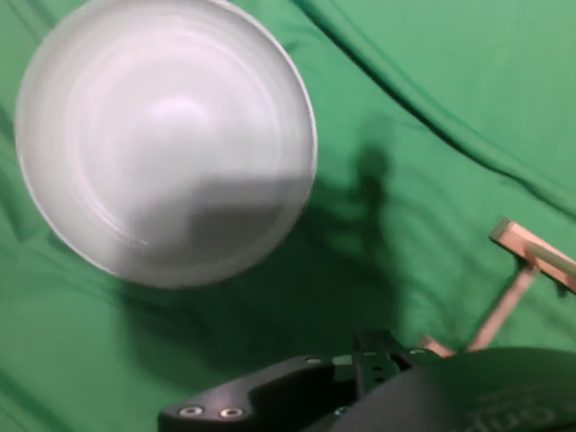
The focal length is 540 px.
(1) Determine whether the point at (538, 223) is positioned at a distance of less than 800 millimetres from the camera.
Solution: yes
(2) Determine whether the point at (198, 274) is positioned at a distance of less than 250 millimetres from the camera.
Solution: no
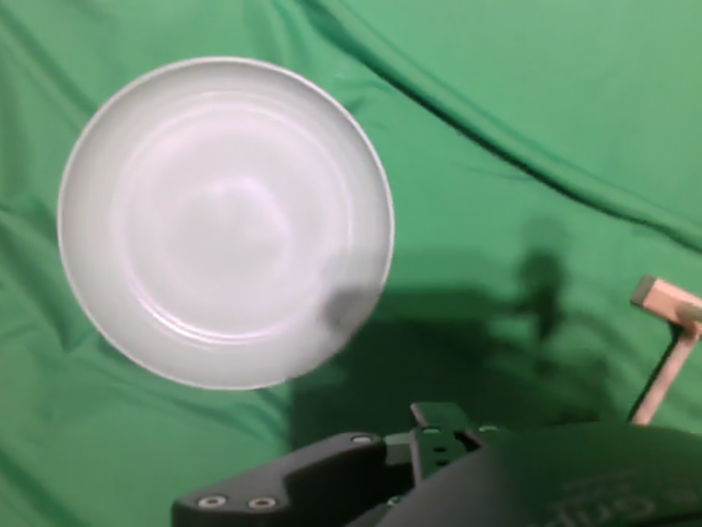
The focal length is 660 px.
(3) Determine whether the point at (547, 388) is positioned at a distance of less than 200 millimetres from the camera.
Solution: no
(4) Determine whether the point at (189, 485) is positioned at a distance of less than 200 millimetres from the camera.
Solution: no
